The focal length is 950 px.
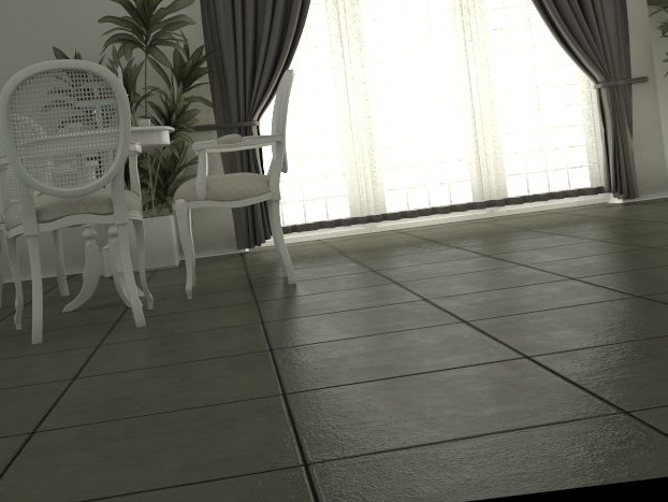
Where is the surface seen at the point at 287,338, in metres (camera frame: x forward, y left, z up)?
(3.13, 0.15, -0.28)

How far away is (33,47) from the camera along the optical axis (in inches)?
270

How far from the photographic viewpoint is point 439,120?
281 inches

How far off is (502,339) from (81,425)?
1.14m

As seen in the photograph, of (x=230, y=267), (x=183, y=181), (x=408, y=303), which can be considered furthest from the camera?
(x=183, y=181)

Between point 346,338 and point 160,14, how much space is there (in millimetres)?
3955

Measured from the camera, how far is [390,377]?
7.76ft

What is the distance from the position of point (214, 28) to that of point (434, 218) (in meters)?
2.28

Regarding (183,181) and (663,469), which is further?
(183,181)

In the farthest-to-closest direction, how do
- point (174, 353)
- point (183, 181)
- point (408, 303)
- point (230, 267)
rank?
point (183, 181) → point (230, 267) → point (408, 303) → point (174, 353)

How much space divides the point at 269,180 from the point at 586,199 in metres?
3.84

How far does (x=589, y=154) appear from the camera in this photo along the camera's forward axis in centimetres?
730

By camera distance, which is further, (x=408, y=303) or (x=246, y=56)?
(x=246, y=56)

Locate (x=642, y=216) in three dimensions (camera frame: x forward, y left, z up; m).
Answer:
(6.01, -1.97, 0.22)

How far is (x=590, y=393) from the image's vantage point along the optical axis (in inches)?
78.2

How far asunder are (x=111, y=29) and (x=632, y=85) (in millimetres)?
4031

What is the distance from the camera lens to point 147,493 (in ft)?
5.61

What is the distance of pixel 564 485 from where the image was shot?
149cm

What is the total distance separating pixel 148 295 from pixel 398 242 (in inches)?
93.8

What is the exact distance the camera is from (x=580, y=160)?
7373 mm

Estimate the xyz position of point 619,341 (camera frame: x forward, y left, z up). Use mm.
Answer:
(2450, -733, -231)

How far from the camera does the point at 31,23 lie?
22.4ft

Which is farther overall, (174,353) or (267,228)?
(267,228)
